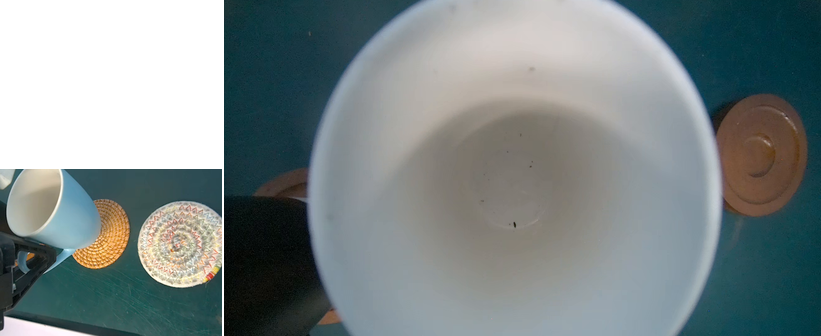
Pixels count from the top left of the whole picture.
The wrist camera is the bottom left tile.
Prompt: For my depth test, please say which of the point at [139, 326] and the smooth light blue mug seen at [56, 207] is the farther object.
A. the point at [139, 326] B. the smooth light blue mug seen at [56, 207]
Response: A

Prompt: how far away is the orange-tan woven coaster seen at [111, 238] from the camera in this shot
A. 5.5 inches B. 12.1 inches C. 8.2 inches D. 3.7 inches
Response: B

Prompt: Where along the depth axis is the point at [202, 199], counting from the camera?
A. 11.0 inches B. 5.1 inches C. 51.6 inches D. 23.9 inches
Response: A

